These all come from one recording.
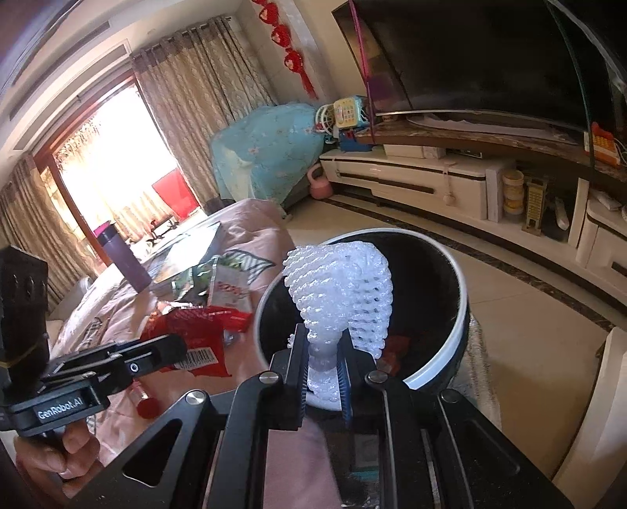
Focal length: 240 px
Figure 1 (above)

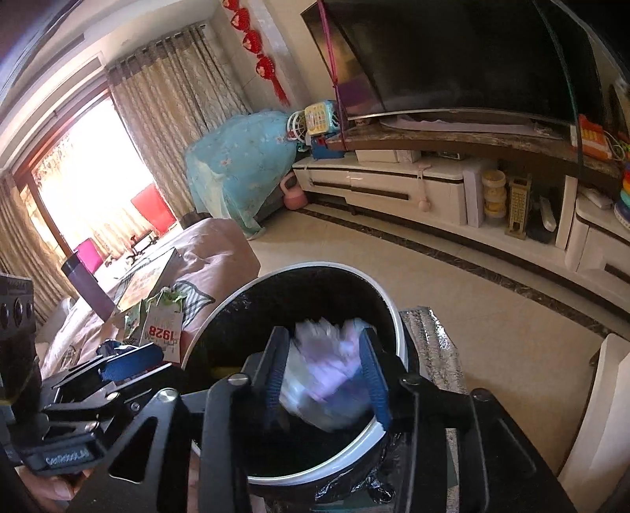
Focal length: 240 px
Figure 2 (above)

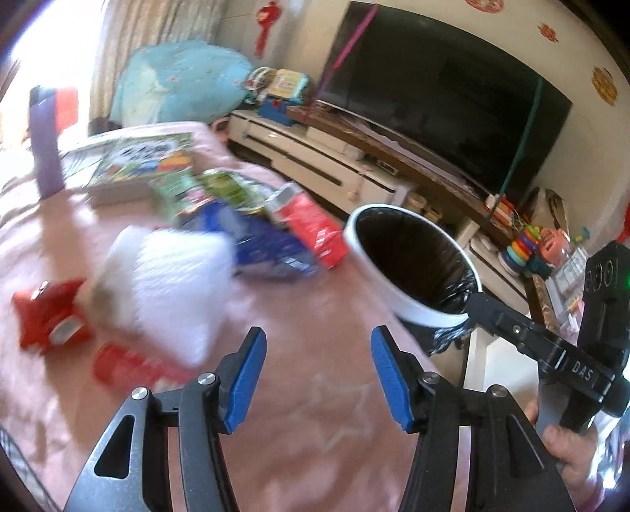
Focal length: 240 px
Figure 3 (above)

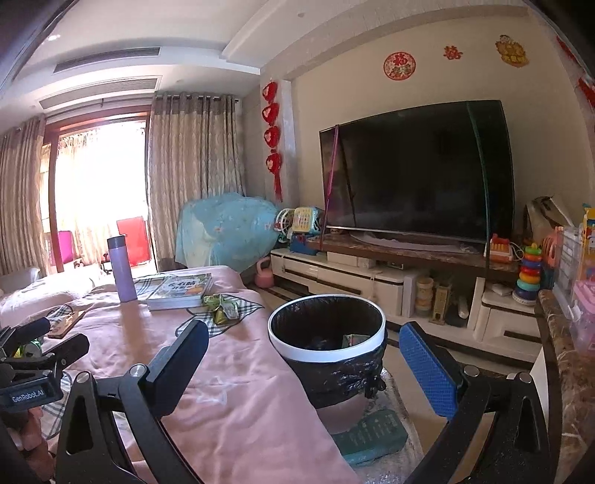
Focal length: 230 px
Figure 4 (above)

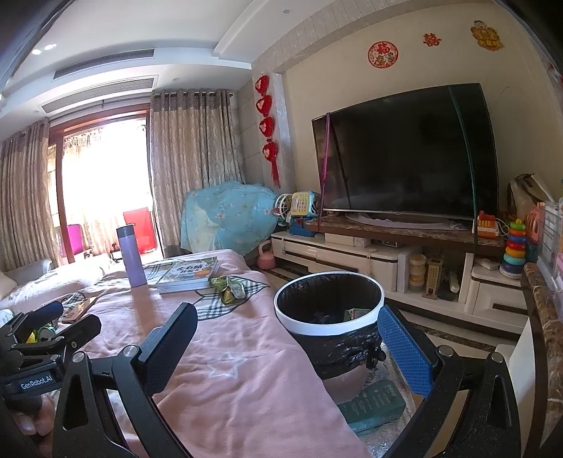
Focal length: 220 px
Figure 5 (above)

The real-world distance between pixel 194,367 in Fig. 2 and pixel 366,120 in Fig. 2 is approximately 120 centimetres.
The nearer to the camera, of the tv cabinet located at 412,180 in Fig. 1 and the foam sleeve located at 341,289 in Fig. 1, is the foam sleeve.
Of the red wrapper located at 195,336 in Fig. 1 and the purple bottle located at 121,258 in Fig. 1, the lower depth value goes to the red wrapper.
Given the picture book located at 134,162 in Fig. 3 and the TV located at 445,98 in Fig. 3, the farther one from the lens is the TV.
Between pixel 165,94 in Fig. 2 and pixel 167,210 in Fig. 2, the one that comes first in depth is pixel 165,94 in Fig. 2.
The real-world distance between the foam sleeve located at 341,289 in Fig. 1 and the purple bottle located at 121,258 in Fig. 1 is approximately 57 centimetres.
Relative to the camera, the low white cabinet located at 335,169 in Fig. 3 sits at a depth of 104 centimetres.
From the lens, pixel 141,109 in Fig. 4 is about 158 centimetres away.
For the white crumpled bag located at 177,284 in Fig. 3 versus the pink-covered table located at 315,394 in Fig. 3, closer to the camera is the white crumpled bag.
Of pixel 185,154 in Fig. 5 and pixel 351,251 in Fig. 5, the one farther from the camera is pixel 185,154 in Fig. 5.
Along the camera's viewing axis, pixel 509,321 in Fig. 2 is 53 centimetres out.
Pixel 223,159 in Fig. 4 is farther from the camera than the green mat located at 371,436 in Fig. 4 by 191 centimetres.
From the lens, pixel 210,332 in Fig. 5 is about 32 centimetres away.
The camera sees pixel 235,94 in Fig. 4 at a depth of 206 centimetres.
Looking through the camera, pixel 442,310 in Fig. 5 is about 78 centimetres away.
